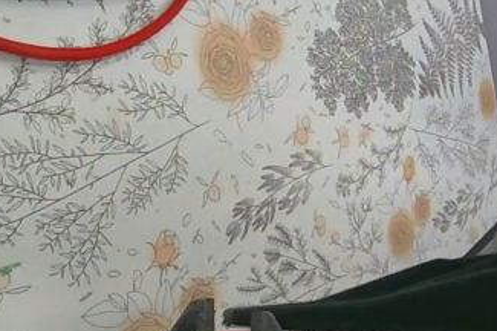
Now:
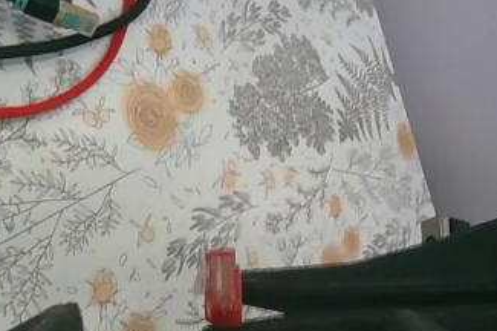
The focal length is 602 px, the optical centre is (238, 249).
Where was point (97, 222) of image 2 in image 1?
[162, 179]
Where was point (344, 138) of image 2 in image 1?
[424, 94]
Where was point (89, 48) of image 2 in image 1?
out of view
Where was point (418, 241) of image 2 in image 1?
[489, 209]
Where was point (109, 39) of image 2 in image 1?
out of view
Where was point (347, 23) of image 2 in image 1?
out of view
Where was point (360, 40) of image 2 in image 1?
out of view
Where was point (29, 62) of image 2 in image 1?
out of view
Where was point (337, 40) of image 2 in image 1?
out of view
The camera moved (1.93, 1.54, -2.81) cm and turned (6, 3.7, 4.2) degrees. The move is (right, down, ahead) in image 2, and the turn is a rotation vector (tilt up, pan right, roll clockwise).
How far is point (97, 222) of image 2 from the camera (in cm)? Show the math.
Same point in image 1: (162, 179)
Lens distortion: small
Without the rotation = (162, 179) rotated by (-6, -3.7, -4.2) degrees = (120, 249)
Shift in y = 249 - 222 = 27 px
Pixels from centre = 249 - 249 = 0 px
Depth = (focal length * move down - pixels from centre * move ahead) / shift = (602 * 1.54 - 0 * (-2.81)) / 27 = (927.08 - 0) / 27 = 927.08 / 27 = 34.3 cm
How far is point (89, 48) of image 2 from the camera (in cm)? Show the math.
Same point in image 1: out of view, so can't triangulate
Depth ≈ 35.6 cm
